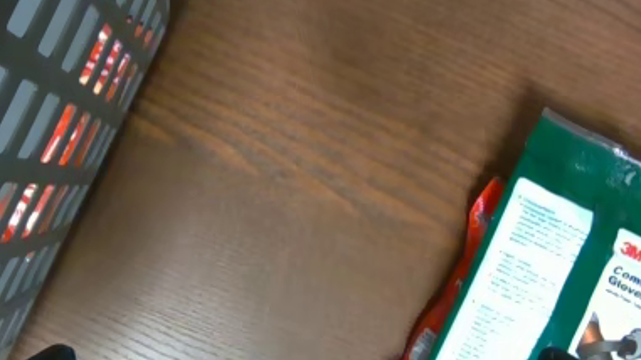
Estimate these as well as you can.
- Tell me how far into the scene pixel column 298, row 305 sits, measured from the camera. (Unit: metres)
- 0.366 metres
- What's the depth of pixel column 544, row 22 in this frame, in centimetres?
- 39.3 centimetres
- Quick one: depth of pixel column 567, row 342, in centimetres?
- 33.0 centimetres
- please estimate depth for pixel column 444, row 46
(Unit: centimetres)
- 38.6 centimetres
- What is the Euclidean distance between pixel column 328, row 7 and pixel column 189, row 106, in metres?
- 0.119 metres
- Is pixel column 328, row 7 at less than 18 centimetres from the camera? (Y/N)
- N
